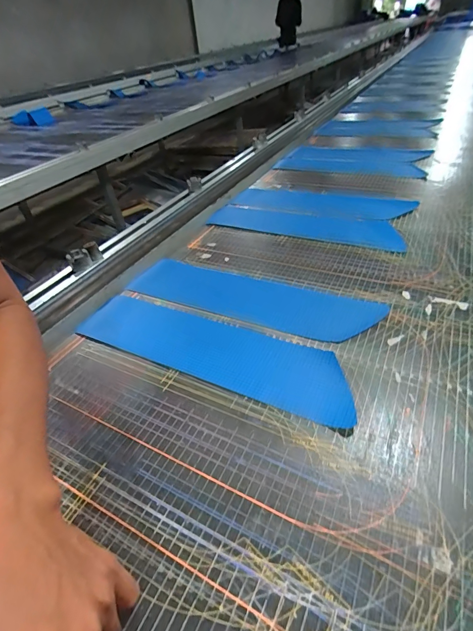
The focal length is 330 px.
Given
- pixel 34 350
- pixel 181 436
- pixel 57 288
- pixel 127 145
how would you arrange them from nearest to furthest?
pixel 34 350 < pixel 181 436 < pixel 57 288 < pixel 127 145

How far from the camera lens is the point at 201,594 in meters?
0.264

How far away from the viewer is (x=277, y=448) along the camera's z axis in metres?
0.346

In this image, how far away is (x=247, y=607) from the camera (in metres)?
0.255

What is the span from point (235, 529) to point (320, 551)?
0.073m

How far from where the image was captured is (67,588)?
0.696 ft

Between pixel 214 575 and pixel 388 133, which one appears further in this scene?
pixel 388 133

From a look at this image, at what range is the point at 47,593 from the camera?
20.4 centimetres

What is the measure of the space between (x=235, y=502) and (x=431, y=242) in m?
0.557

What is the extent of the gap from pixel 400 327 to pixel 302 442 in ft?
0.730

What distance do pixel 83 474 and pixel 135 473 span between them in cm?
5.6

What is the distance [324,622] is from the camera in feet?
0.800

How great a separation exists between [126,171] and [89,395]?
249.8 centimetres

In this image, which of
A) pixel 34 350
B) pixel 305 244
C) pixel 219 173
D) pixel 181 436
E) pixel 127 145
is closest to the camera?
pixel 34 350

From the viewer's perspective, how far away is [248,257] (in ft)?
2.073

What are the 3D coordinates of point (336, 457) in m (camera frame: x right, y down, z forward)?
(0.100, 0.142, 0.334)

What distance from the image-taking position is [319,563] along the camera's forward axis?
0.270 m

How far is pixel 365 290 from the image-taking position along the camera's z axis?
1.726 ft

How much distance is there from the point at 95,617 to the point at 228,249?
0.550m

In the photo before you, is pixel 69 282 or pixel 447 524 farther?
pixel 69 282

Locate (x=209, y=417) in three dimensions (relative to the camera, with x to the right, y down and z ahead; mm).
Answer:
(-31, 116, 383)

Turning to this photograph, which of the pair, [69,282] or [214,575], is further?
[69,282]

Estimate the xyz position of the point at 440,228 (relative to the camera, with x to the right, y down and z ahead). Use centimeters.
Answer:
(39.2, -16.8, 64.3)
